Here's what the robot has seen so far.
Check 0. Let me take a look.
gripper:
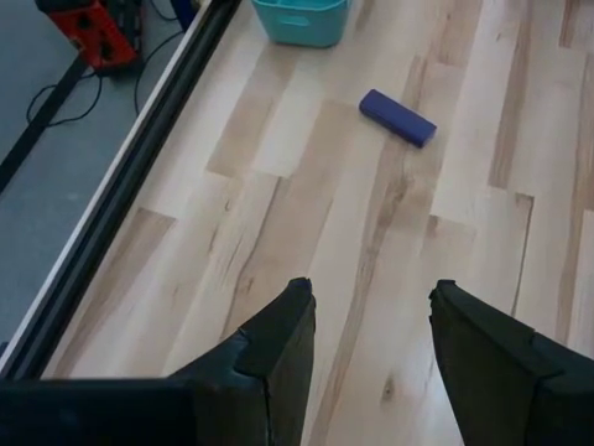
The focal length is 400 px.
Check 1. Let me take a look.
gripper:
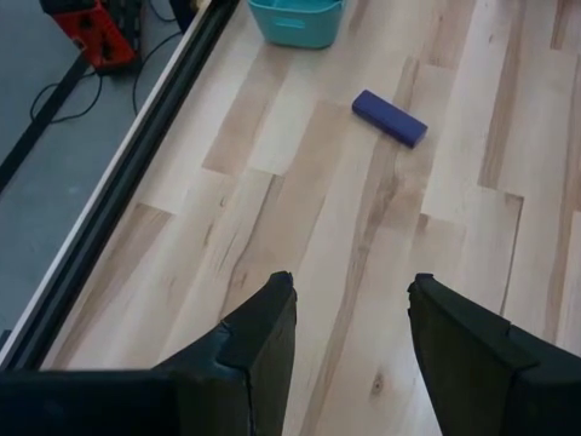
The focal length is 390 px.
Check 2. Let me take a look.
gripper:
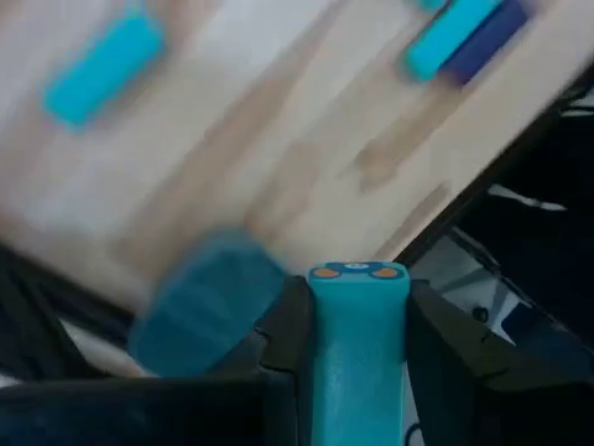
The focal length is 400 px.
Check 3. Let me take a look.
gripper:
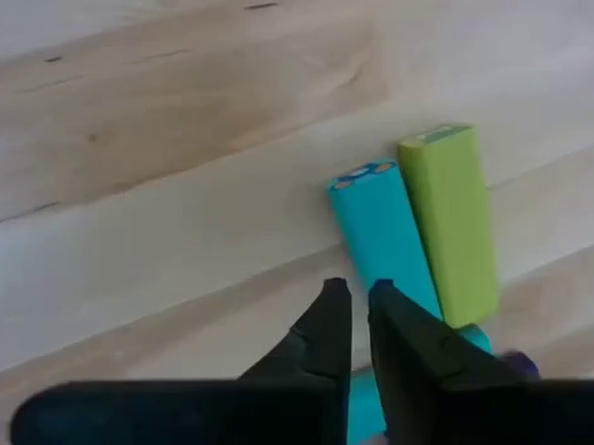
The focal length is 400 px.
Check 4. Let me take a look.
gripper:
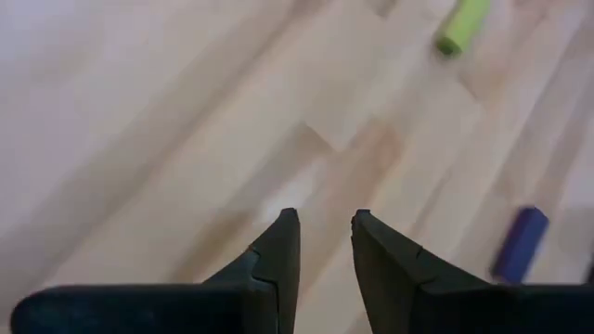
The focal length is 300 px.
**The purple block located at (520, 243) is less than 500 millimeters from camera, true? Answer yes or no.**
yes

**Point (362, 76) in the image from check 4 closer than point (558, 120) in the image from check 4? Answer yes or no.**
yes

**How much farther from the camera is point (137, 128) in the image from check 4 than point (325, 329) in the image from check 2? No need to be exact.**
111 millimeters

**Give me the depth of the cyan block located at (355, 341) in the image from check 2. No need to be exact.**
92 millimeters

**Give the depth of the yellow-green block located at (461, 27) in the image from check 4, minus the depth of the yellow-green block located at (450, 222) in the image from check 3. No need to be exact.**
141 millimeters

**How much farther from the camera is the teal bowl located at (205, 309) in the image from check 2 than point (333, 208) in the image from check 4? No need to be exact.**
37 millimeters

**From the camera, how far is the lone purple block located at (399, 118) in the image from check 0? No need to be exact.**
378 millimeters

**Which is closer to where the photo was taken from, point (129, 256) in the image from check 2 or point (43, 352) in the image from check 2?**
point (43, 352) in the image from check 2

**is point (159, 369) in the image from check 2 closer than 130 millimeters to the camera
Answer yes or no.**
no

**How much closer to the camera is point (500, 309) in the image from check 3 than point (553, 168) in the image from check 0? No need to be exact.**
178 millimeters

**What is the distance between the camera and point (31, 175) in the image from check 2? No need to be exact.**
255 millimeters

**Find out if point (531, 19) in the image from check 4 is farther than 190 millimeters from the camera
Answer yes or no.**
yes

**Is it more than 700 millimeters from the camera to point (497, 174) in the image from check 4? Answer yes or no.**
no

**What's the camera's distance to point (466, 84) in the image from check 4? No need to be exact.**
291 millimeters

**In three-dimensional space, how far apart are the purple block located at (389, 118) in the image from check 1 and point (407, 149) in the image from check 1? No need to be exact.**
36 millimeters

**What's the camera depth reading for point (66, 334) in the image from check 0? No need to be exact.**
362 millimeters

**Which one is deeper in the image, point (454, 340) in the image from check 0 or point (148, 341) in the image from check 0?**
point (148, 341) in the image from check 0

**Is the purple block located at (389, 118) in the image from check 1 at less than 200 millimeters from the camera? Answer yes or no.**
no

